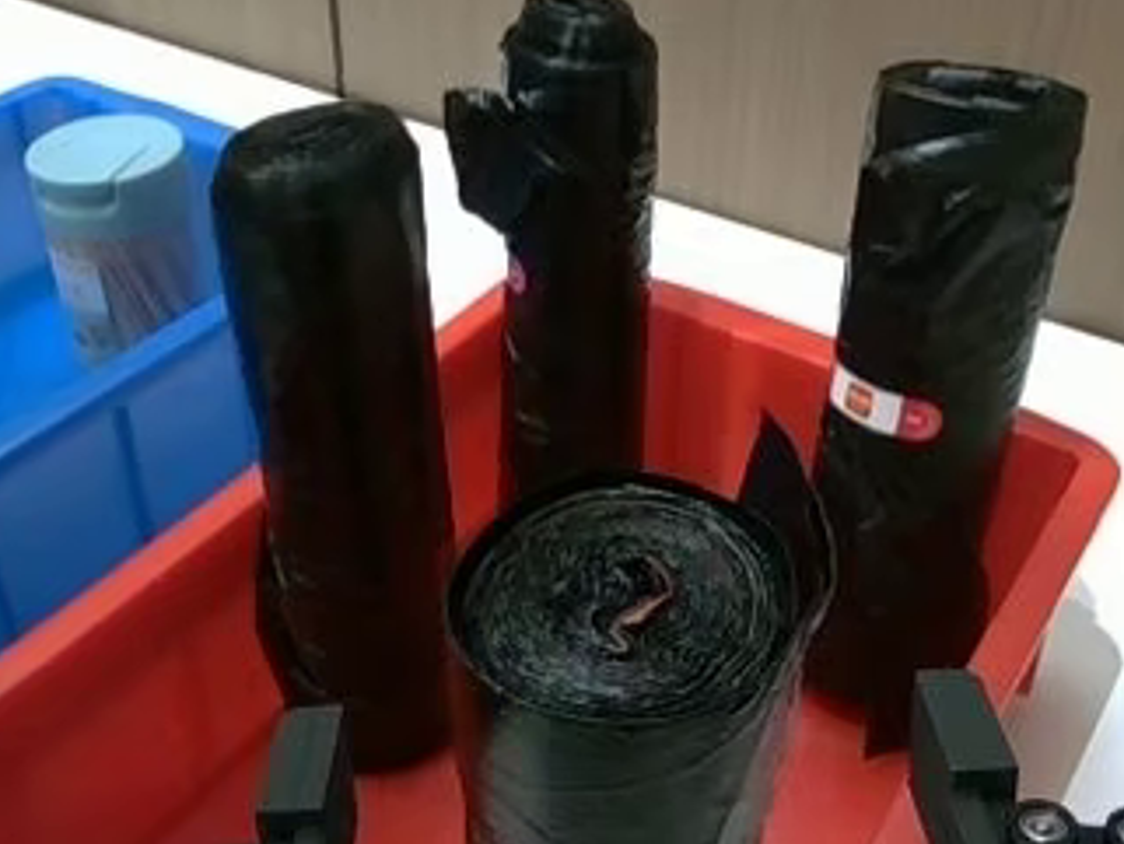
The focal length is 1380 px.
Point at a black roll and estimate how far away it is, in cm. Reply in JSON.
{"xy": [313, 194], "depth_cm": 25.7}
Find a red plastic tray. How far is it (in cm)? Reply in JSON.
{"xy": [96, 754], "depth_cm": 29.6}
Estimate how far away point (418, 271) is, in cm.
27.9
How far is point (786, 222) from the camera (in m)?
0.565
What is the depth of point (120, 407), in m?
0.365
